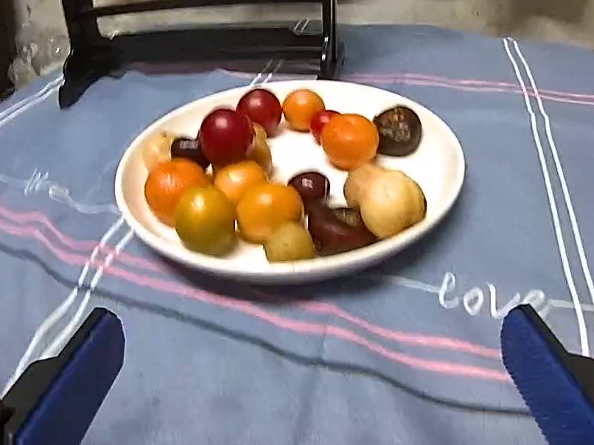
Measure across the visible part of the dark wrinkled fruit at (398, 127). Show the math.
True size ≈ 4.3 cm
Endpoints: (395, 105), (402, 156)
Apparent size = √((402 - 395)² + (156 - 105)²) = 51 px
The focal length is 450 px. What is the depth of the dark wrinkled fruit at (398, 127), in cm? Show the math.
Depth = focal length × true size / apparent size = 450 × 4.3 / 51 = 37.9 cm
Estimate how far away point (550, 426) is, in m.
0.076
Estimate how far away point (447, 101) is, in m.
0.434
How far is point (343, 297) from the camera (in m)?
0.251
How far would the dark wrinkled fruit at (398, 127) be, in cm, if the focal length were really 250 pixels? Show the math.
Depth = focal length × true size / apparent size = 250 × 4.3 / 51 = 21.1 cm
